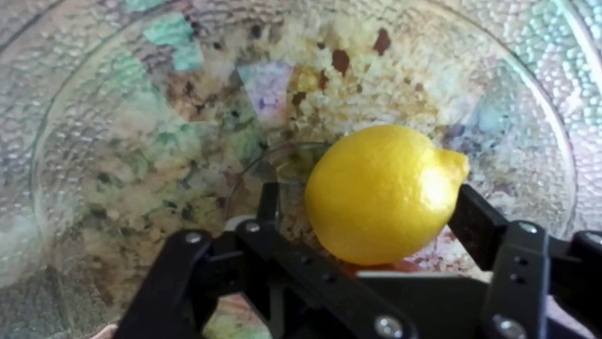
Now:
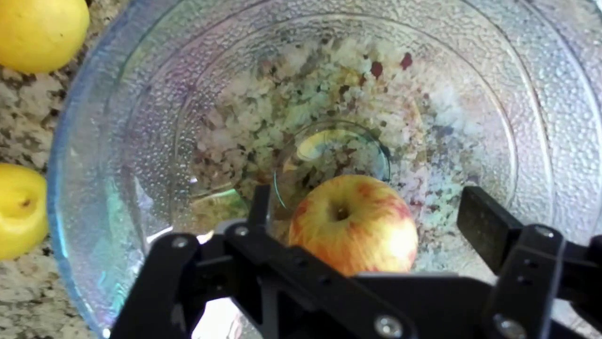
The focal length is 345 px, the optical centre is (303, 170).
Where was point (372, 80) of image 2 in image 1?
[337, 78]
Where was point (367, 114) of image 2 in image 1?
[339, 127]
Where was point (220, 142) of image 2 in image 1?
[137, 203]
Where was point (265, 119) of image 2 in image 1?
[193, 159]
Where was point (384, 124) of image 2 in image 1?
hidden
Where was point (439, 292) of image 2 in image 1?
on the gripper
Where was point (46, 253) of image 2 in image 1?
out of view
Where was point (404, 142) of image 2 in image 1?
hidden
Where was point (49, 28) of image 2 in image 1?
out of view
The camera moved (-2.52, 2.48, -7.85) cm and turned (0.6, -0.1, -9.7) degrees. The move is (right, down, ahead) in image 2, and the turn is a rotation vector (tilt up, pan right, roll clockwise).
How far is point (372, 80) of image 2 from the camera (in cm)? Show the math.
Same point in image 1: (337, 78)
Lens distortion: small
Corrected for the turn = (337, 78) rotated by (-0.6, 0.1, 9.7) degrees = (352, 89)
Shift in x = 352 - 372 = -20 px
Pixels from centre = 352 - 303 = 49 px
Depth = (focal length · move right - pixels from centre · move ahead) / shift = (345 · (-2.52) - 49 · (-7.85)) / (-20) = (-869.4 - (-384.65)) / (-20) = -484.75 / (-20) = 24.2 cm
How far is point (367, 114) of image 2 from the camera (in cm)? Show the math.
Same point in image 1: (339, 127)
Lens distortion: small
Corrected for the turn = (339, 127) rotated by (-0.6, 0.1, 9.7) degrees = (346, 137)
Shift in y = 137 - 114 = 23 px
Pixels from centre = 137 - 170 = -33 px
Depth = (focal length · move down - pixels from centre · move ahead) / shift = (345 · 2.48 - (-33) · (-7.85)) / 23 = (855.6 - 259.05) / 23 = 596.55 / 23 = 25.9 cm
